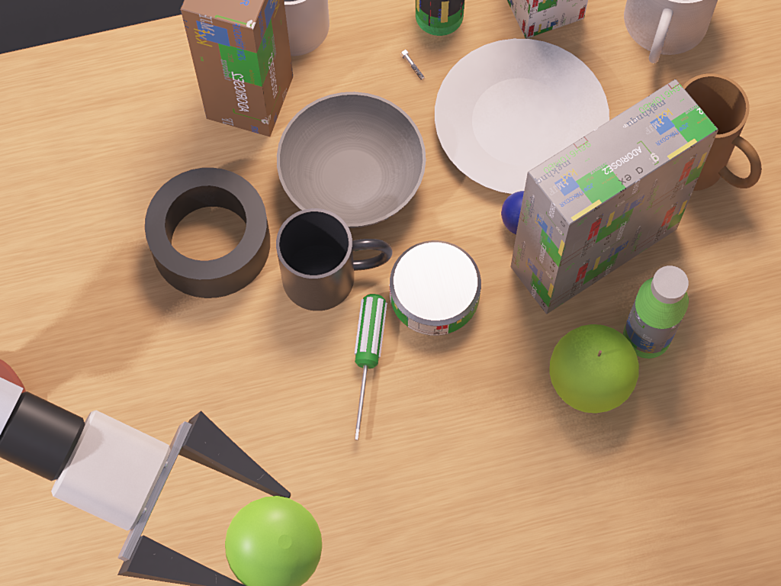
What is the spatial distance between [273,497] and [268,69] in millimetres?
518

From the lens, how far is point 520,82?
1577 mm

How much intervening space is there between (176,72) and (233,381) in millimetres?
331

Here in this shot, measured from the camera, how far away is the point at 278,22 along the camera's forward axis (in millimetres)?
1455

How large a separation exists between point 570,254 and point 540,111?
242 mm

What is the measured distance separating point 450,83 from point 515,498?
0.416 m

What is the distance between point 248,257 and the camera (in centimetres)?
146.3

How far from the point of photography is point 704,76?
145.5 cm

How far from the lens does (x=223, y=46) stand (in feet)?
4.645

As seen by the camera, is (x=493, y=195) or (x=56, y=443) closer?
(x=56, y=443)

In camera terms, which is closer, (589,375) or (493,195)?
(589,375)

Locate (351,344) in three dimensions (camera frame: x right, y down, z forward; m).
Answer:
(-0.037, 0.048, 1.483)

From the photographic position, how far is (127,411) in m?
1.460

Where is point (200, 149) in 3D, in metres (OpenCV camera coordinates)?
(-0.186, -0.141, 1.556)

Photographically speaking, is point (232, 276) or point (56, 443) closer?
point (56, 443)

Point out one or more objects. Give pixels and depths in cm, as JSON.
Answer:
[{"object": "plate", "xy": [515, 110], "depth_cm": 156.6}, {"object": "bottle", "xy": [657, 312], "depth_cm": 137.9}]

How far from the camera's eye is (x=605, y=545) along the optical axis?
141.4cm

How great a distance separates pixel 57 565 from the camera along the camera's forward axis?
55.46 inches
